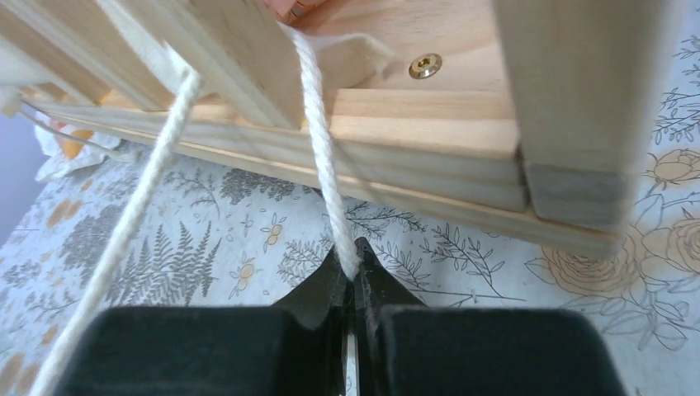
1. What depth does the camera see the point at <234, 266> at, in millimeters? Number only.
270
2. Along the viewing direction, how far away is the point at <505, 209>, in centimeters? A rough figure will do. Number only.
9
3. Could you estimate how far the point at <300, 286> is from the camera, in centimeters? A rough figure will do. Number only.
9
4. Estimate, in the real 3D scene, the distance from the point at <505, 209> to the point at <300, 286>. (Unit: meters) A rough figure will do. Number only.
0.06
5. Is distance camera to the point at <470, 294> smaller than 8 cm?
nope
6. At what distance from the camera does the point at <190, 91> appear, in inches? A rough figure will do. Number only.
4
